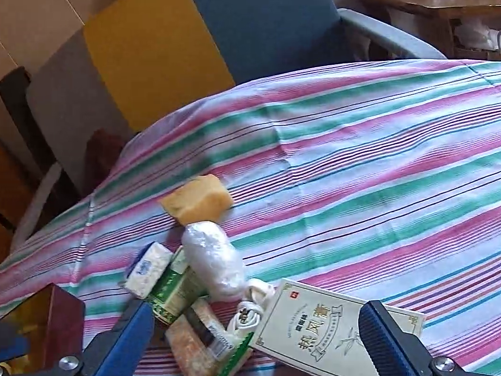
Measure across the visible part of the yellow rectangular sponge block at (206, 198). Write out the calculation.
Real size ≈ 6.2 cm
Endpoints: (176, 218), (225, 187)
Size in pixels = √((225 − 176)² + (218 − 187)²) = 58 px
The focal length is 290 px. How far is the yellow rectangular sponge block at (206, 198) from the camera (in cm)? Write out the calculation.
Distance = focal length × real size / size in pixels = 290 × 6.2 / 58 = 31.0 cm
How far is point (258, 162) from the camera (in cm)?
34.4
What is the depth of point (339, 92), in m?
0.349
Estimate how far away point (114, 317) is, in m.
0.282
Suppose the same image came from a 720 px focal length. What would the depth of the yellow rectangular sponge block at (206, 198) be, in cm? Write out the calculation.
Distance = focal length × real size / size in pixels = 720 × 6.2 / 58 = 77.0 cm
